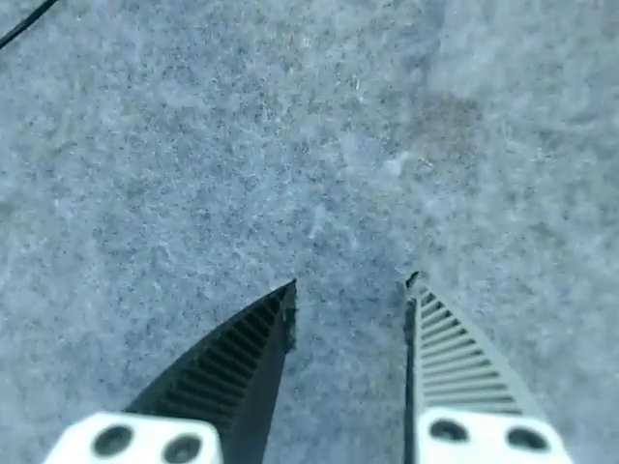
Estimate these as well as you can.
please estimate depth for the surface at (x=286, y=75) 136 mm
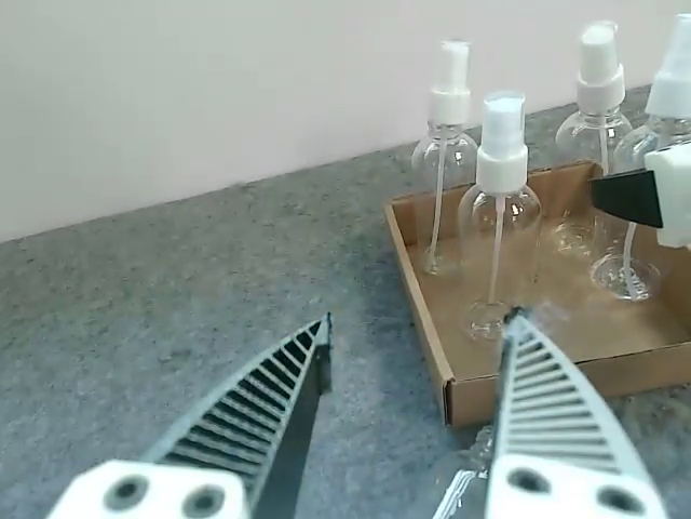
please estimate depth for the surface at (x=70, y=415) 295 mm
